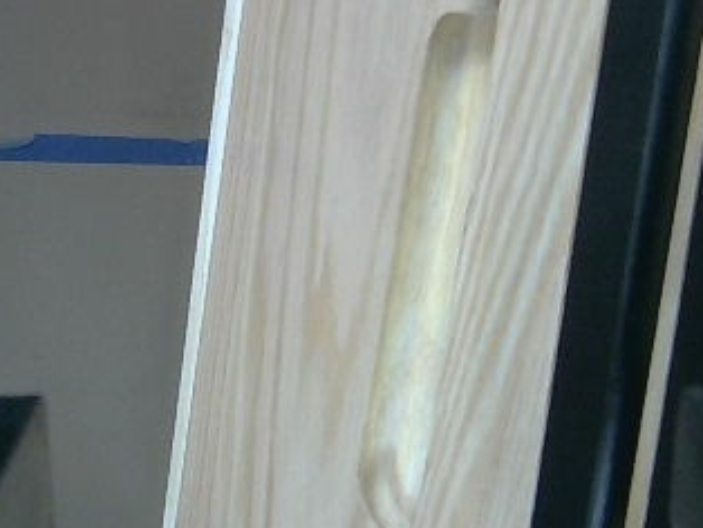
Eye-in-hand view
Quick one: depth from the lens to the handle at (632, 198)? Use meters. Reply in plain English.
Depth: 0.137 metres.
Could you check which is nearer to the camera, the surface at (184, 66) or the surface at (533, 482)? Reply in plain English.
The surface at (533, 482) is nearer.
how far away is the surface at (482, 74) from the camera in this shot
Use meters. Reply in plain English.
Somewhere near 0.234 metres.
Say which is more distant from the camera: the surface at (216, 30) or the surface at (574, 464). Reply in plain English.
the surface at (216, 30)
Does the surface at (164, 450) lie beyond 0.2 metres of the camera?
Yes
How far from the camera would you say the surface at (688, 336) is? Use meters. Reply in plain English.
It's 0.165 metres away.
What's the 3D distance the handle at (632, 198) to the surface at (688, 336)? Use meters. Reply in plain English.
0.037 metres or so.
